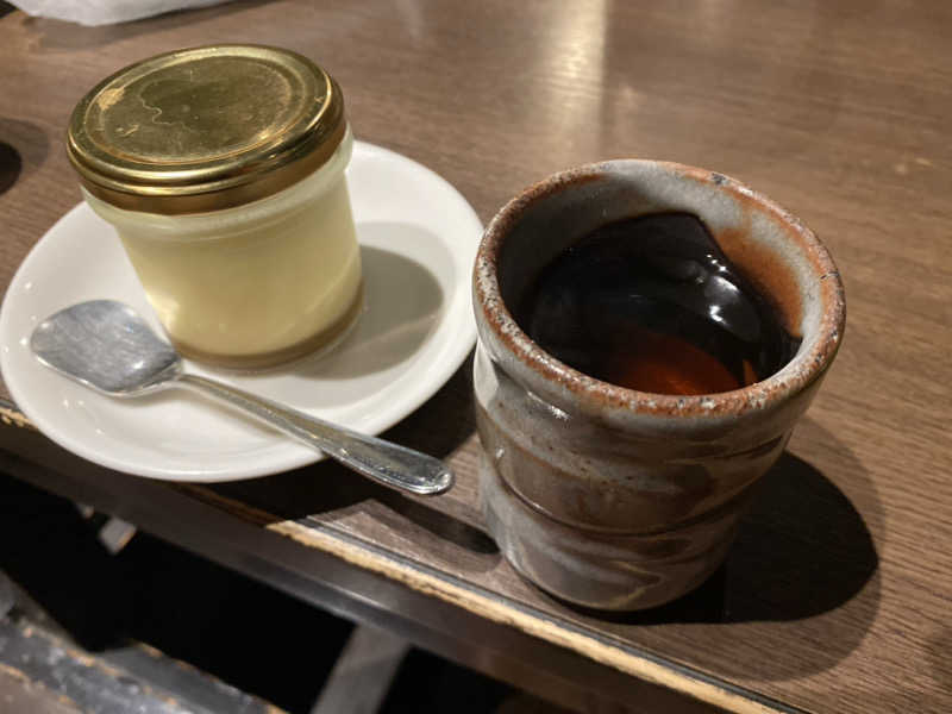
Operator: i need the depth for the gold metal lid
Measure in cm. Round it. Just the number.
Robot: 28
Operator: the camera and the glass jar less than 60cm apart?
Robot: Yes
Operator: What's the depth of the dark liquid in cup in this frame in cm? Round it. Just the number.
Robot: 25
